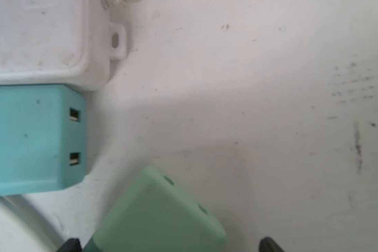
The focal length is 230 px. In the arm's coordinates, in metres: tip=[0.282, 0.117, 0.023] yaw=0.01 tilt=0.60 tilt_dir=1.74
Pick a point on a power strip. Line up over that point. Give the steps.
Power strip: pixel (41, 22)
Spot straight below the gripper: (171, 236)
Offset right in the image: about -0.047 m
Offset up in the image: about 0.084 m
Image right, in the arm's axes = (cos(yaw), sin(yaw)) = (cos(0.01), sin(0.01)) = (1.000, 0.010)
Image up, in the arm's axes = (-sin(yaw), cos(yaw)) = (-0.010, 1.000)
Move = offset right * image right + offset up * image up = -0.047 * (1.000, 0.010) + 0.084 * (-0.010, 1.000) = (-0.048, 0.084) m
New position = tip + move = (0.282, 0.117) + (-0.048, 0.084) = (0.234, 0.201) m
Length of the move = sqrt((-0.048)^2 + 0.084^2) = 0.097 m
Lined up before moving (within 0.02 m)? 0.097 >= 0.02, so no
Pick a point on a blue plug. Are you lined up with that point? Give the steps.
Blue plug: pixel (17, 140)
Spot straight below the gripper: (171, 236)
Offset right in the image: about -0.057 m
Offset up in the image: about 0.042 m
Image right, in the arm's axes = (cos(yaw), sin(yaw)) = (cos(0.01), sin(0.01)) = (1.000, 0.010)
Image up, in the arm's axes = (-sin(yaw), cos(yaw)) = (-0.010, 1.000)
Move = offset right * image right + offset up * image up = -0.057 * (1.000, 0.010) + 0.042 * (-0.010, 1.000) = (-0.057, 0.041) m
New position = tip + move = (0.282, 0.117) + (-0.057, 0.041) = (0.225, 0.158) m
Length of the move = sqrt((-0.057)^2 + 0.041^2) = 0.070 m
Lined up (within 0.02 m)? 0.070 >= 0.02, so no
